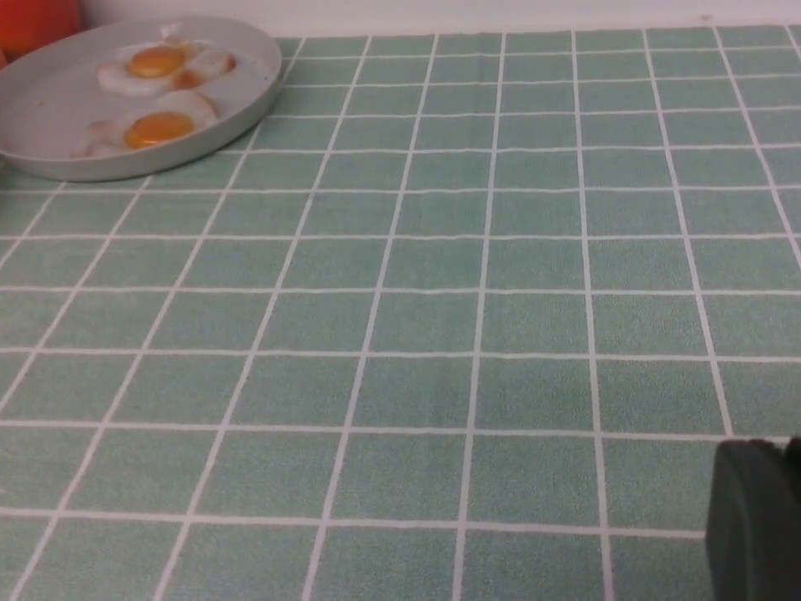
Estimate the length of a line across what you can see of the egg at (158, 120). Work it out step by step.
Actual span ≈ 8.5 cm
Edges: (71, 154), (210, 101)
Span in pixels = √((210 - 71)² + (154 - 101)²) = 149 px
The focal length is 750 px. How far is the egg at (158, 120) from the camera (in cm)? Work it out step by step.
Distance from the camera = focal length · actual span / span in pixels = 750 · 8.5 / 149 = 42.8 cm
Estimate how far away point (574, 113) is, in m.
0.457
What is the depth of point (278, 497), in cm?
27.2
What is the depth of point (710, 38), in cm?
52.0
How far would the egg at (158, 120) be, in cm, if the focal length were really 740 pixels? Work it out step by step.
Distance from the camera = focal length · actual span / span in pixels = 740 · 8.5 / 149 = 42.2 cm
